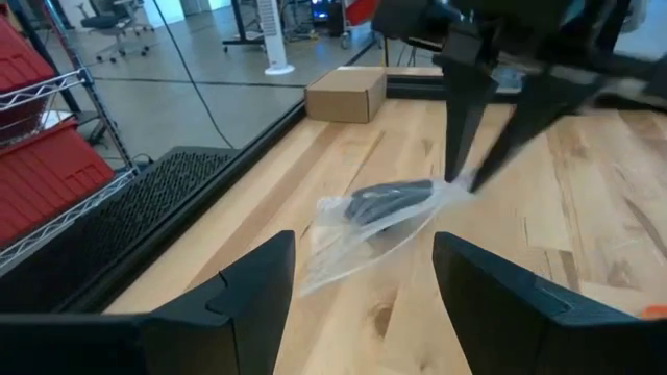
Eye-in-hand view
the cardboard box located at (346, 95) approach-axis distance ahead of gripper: 43.3 cm
